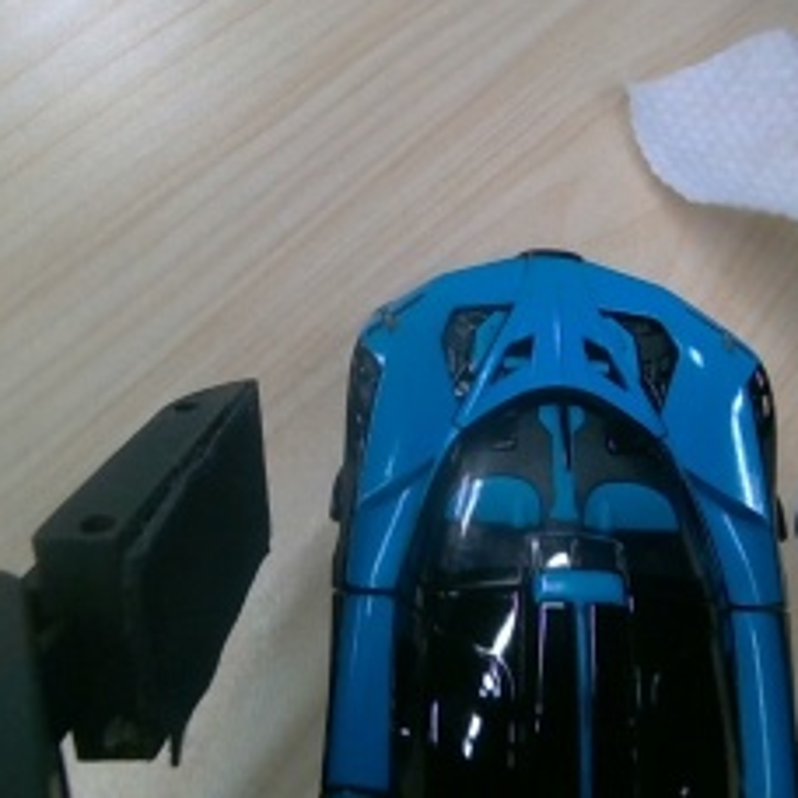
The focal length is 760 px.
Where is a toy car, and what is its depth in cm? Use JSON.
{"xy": [558, 537], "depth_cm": 10.3}
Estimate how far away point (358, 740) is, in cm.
9.7
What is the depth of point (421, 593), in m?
0.102
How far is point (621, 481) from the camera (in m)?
0.112
